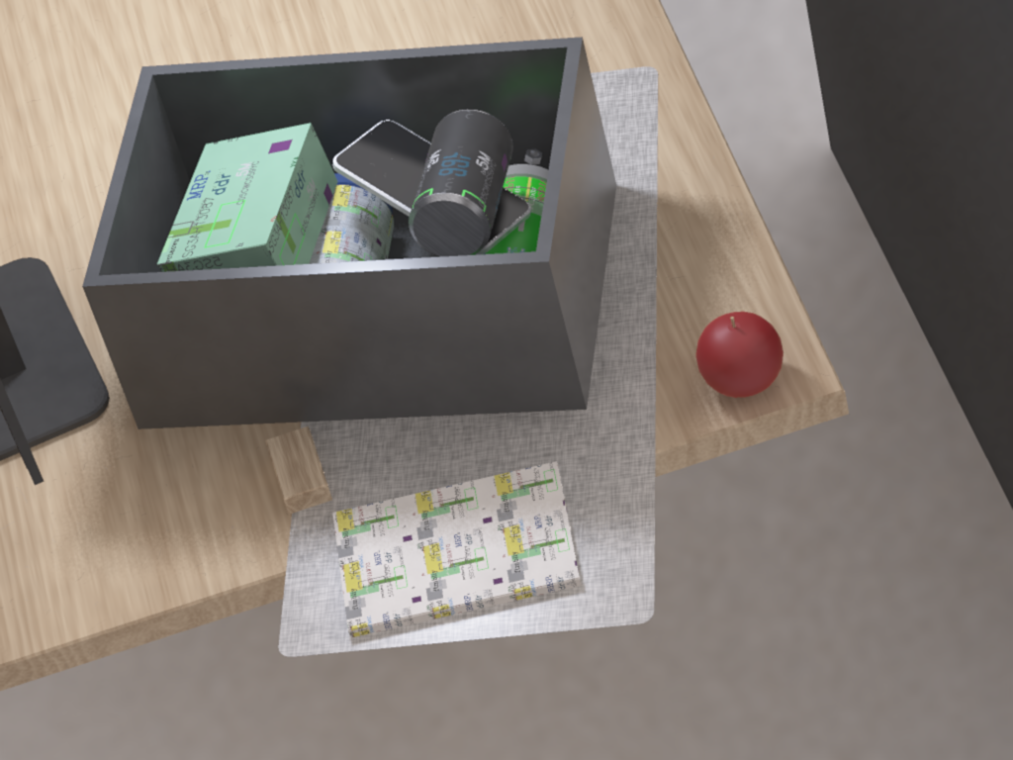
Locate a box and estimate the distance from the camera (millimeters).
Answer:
(252,203), 2873 millimeters

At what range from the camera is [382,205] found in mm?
2978

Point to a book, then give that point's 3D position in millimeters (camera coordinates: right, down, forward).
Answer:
[455,549], at (-40, 133, 2767)

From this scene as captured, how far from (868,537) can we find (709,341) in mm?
1182

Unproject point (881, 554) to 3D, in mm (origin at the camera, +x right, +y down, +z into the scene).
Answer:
(416, 193, 3919)

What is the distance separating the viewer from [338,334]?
282.4 cm

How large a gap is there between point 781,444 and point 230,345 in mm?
1329

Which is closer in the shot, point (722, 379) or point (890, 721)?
point (722, 379)

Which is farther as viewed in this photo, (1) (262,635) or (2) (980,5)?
(1) (262,635)

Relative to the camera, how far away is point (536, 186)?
293.3 cm

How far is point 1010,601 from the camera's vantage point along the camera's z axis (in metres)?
3.84

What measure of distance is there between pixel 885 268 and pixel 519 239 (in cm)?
140.3

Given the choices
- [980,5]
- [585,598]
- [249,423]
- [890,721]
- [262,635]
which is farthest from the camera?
[262,635]

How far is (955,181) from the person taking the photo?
11.949ft

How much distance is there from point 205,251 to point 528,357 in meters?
0.27

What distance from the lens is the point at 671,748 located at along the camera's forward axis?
379.0 cm

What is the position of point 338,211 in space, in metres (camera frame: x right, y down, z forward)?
(-0.140, -0.141, 2.951)

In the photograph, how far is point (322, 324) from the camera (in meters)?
2.82

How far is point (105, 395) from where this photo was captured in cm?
296.0
